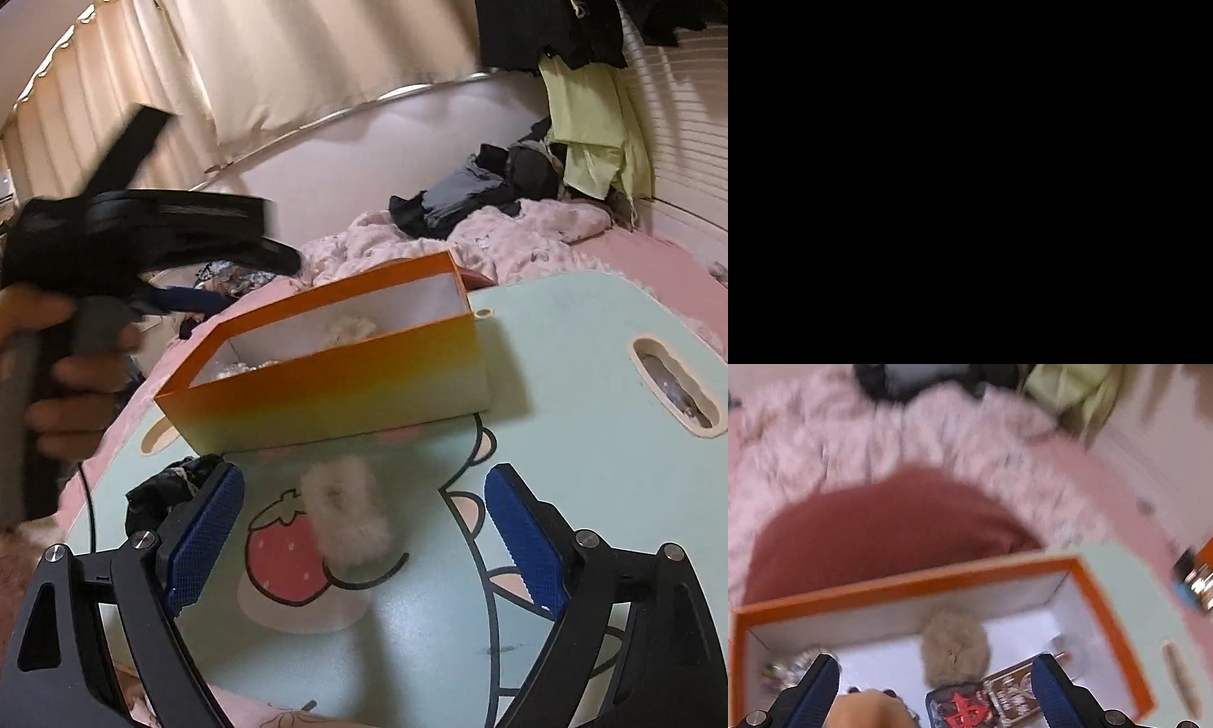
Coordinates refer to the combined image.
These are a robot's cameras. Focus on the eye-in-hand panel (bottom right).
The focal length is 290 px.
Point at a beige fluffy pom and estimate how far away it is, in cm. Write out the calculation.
Position in the image: (955, 652)
Endpoints: (920, 651), (988, 641)
Apparent size = sqrt((988 - 920)**2 + (651 - 641)**2) = 69 px
Real size ~ 4.4 cm
Depth = focal length * real size / apparent size = 290 * 4.4 / 69 = 18.5 cm
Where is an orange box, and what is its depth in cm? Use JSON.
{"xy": [1113, 633], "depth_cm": 15.4}
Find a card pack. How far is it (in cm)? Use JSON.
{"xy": [1012, 696], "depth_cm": 16.5}
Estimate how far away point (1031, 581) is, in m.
0.191
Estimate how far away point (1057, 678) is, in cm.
8.6
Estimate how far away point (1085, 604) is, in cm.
17.8
